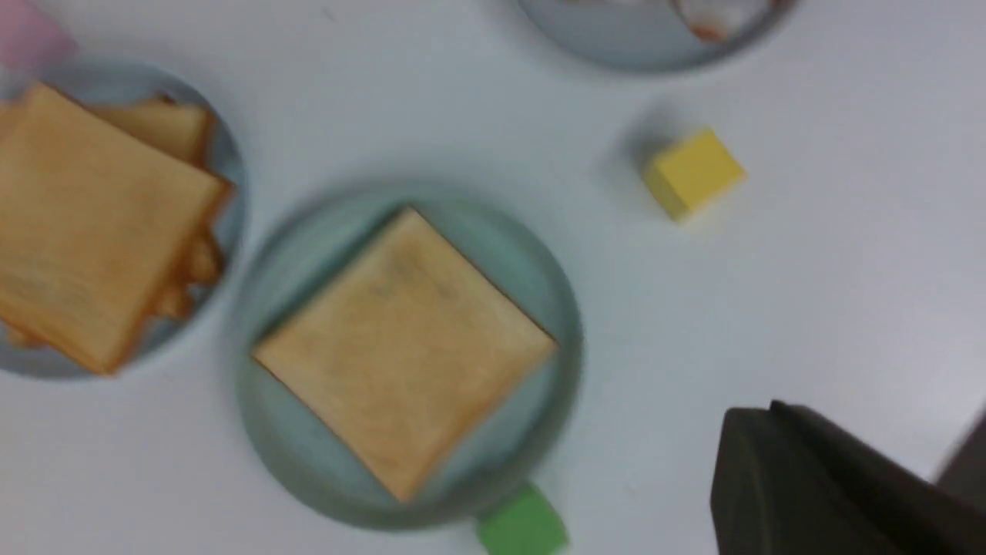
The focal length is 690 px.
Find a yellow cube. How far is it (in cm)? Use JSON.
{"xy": [692, 173], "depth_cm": 35.6}
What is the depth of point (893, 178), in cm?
38.8
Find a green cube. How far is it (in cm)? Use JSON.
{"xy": [522, 528], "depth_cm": 33.8}
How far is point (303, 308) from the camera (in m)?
0.380
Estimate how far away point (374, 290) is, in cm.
36.4
